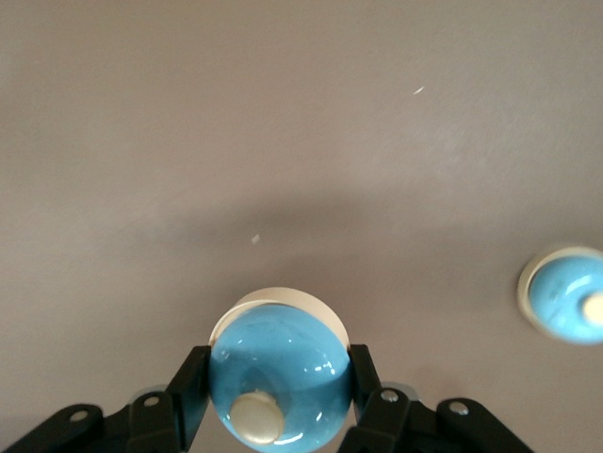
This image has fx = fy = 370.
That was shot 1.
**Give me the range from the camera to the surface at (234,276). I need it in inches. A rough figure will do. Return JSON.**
{"result_in": 12}

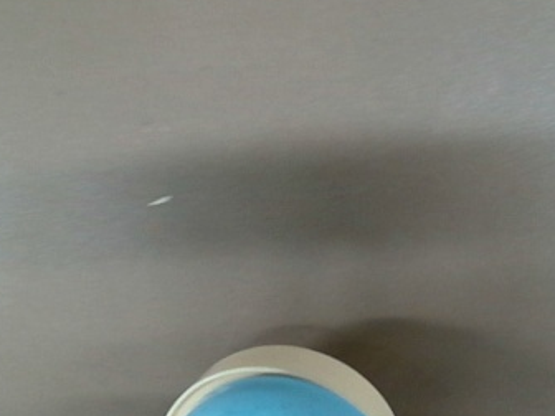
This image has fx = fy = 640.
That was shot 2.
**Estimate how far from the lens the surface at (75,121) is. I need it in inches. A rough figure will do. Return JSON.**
{"result_in": 8}

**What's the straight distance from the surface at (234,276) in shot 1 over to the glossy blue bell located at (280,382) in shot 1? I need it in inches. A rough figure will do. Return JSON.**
{"result_in": 7}

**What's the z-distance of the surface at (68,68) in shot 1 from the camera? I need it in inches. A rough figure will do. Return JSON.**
{"result_in": 12}

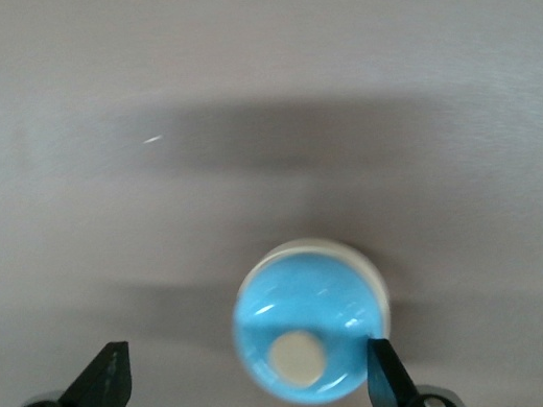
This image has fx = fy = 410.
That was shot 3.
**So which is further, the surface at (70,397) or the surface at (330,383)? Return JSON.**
{"result": "surface at (330,383)"}

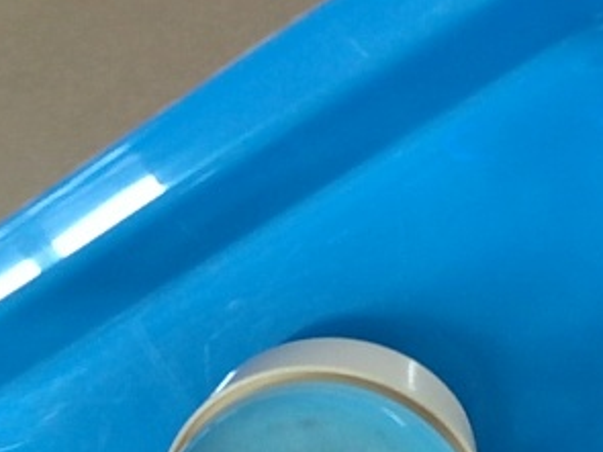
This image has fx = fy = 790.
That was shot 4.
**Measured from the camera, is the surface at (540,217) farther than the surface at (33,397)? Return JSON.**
{"result": false}

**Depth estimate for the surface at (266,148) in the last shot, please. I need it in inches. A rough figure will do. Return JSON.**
{"result_in": 5}

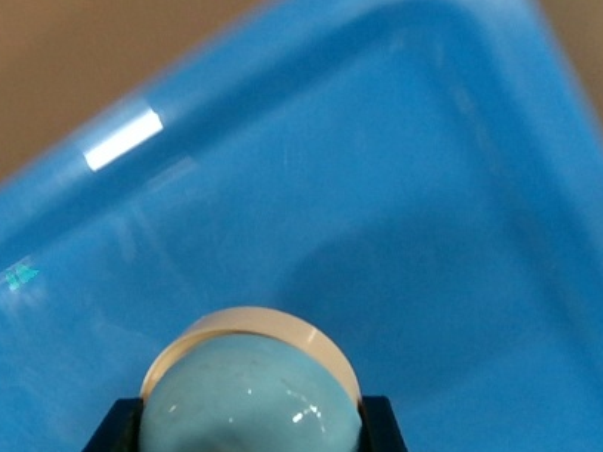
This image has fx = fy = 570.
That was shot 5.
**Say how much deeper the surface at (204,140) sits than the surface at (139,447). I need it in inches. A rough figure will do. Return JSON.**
{"result_in": 2}

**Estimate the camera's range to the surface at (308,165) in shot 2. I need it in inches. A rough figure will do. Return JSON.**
{"result_in": 7}

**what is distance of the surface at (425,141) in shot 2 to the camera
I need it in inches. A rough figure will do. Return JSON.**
{"result_in": 7}

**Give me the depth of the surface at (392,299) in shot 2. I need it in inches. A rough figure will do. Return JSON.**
{"result_in": 7}

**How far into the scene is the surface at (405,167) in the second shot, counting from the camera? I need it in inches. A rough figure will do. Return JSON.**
{"result_in": 7}

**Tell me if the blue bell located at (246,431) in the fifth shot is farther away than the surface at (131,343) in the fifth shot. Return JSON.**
{"result": false}

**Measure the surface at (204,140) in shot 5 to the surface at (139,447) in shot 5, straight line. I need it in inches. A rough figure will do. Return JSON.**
{"result_in": 4}

